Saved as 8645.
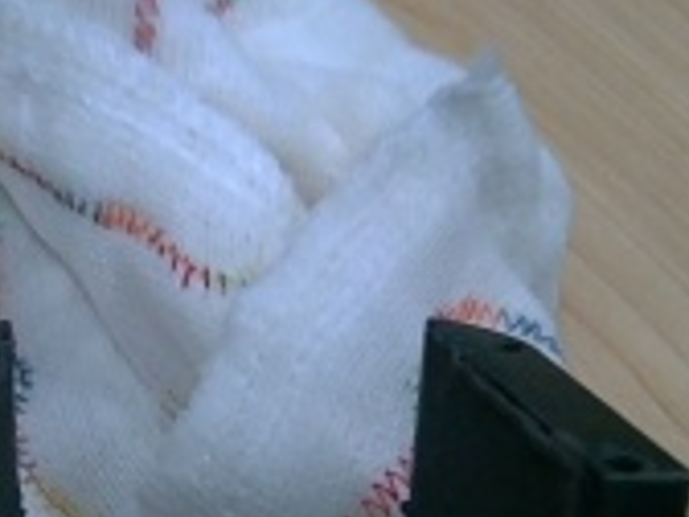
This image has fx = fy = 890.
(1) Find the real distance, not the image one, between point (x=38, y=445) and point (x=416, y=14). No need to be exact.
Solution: 15 cm.
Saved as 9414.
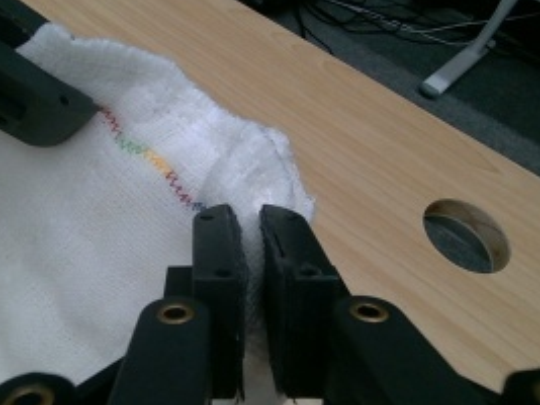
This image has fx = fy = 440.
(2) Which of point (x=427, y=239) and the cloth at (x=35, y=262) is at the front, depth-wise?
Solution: The cloth at (x=35, y=262).
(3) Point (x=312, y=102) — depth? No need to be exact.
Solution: 30 cm.
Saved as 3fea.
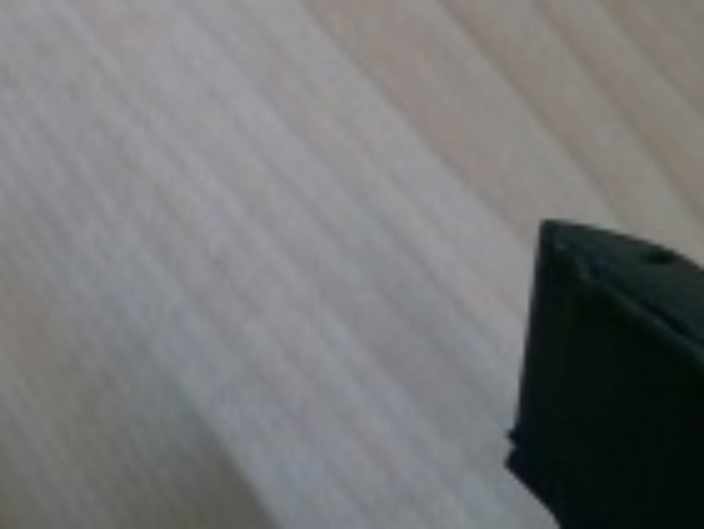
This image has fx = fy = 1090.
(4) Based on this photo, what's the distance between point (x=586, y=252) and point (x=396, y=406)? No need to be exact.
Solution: 5 cm.
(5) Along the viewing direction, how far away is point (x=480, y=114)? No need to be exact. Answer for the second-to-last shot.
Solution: 152 cm.
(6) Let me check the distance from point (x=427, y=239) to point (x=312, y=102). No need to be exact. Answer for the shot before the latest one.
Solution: 12 cm.
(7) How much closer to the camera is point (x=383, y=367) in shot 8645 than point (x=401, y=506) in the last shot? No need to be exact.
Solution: 4 cm.
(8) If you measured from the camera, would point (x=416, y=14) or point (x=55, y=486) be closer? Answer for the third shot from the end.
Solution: Point (x=55, y=486).
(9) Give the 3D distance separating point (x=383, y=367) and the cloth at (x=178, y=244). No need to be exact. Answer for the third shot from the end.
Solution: 4 cm.
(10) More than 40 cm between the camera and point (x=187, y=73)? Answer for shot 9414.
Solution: No.
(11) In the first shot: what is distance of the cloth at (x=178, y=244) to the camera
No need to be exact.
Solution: 12 cm.
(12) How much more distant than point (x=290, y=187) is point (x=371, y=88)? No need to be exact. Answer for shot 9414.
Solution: 22 cm.
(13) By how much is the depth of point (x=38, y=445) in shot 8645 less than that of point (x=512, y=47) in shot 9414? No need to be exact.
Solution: 164 cm.
